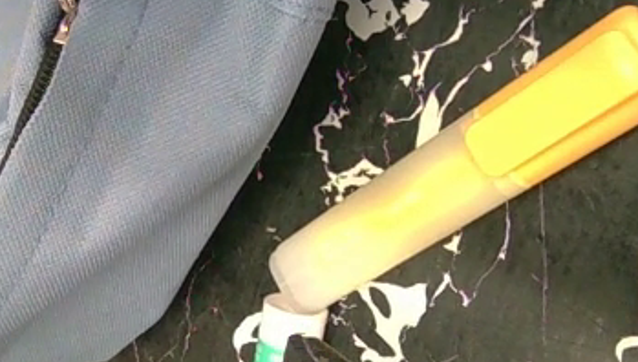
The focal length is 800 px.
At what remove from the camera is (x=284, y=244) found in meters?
0.243

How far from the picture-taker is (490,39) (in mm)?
217

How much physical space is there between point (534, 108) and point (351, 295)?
0.265ft

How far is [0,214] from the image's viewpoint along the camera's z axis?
0.174 metres

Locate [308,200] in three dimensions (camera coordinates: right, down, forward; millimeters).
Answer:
(-4, 6, 250)

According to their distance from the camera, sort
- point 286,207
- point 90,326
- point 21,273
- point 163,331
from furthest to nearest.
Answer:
point 163,331 → point 286,207 → point 90,326 → point 21,273

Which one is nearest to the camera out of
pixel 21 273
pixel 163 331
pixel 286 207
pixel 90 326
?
pixel 21 273

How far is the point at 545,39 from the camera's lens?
0.688 feet

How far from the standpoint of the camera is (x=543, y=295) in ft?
0.701

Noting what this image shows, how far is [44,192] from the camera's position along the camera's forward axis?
0.585 ft

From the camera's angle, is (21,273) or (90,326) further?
(90,326)

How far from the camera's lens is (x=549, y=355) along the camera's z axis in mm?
214

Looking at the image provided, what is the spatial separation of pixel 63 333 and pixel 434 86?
0.405ft

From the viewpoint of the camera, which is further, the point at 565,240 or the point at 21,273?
the point at 565,240

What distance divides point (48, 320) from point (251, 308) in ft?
0.259

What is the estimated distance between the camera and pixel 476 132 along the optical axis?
20.2 centimetres

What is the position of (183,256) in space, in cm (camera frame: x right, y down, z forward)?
(-3.9, 2.2, 22.7)

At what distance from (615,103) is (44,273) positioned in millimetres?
134

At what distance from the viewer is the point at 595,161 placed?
20.6 cm

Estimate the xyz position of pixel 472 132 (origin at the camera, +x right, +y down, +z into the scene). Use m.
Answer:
(0.035, -0.011, 0.203)

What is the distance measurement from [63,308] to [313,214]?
3.30 inches

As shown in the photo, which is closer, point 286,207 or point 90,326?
point 90,326

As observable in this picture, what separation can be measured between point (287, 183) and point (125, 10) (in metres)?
0.091
